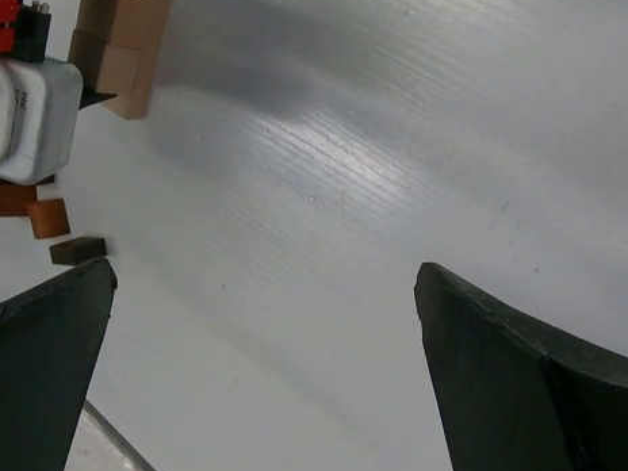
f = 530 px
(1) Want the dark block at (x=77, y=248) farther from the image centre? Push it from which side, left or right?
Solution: right
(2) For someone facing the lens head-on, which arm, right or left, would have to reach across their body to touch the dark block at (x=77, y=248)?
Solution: left
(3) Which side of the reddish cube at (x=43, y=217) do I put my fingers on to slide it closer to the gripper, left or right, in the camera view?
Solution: left
